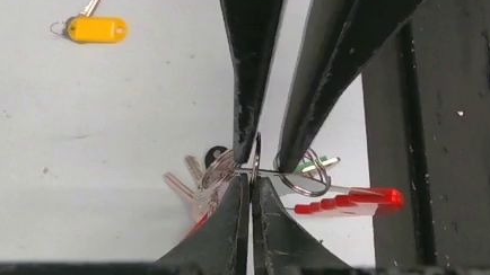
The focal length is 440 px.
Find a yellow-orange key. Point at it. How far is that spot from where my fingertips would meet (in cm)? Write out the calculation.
Where the fingertips would meet: at (250, 182), depth ≈ 14.9 cm
Yellow-orange key: at (96, 29), depth ≈ 36.1 cm
Ahead = object depth − fingertip depth = 36.1 − 14.9 = 21.2 cm
Right of the fingertips ≈ -12.9 cm
Down from the fingertips ≈ -10.0 cm
Distance = √(ahead² + right² + down²) = √(21.2² + (-12.9)² + (-10.0)²) = 26.8 cm
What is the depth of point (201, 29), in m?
0.364
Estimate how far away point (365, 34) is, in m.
0.098
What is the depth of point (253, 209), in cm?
11.5
